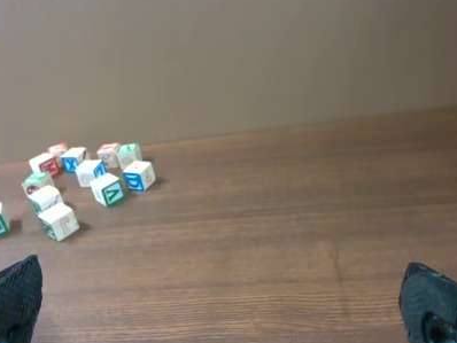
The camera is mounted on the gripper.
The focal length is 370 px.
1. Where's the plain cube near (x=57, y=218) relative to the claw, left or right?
left
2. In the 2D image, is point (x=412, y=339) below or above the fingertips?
below
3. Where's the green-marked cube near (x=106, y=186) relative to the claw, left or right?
left
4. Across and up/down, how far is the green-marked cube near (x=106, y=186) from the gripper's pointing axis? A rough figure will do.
left 15 centimeters and down 18 centimeters
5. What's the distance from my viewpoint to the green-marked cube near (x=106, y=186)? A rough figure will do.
about 48 centimeters
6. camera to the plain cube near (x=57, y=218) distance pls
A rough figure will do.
about 43 centimeters
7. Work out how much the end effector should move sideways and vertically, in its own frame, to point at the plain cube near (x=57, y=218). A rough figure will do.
left 19 centimeters and down 19 centimeters
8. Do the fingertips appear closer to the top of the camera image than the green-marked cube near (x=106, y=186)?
no
